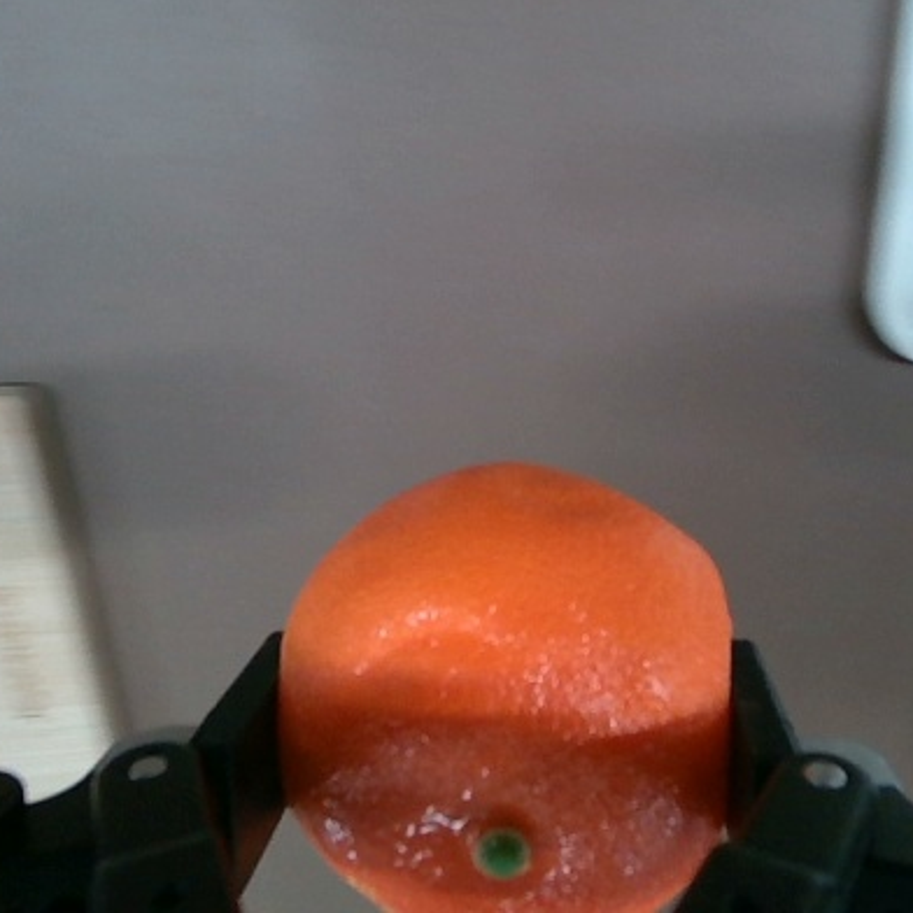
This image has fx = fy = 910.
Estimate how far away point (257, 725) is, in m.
0.127
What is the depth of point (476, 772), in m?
0.122
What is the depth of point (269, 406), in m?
0.382
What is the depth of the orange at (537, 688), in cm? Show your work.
Actual size ≈ 6.6 cm
Endpoints: (280, 688), (727, 688)
Apparent size = 727 - 280 = 447 px
Distance = focal length × actual size / apparent size = 910 × 6.6 / 447 = 13.4 cm
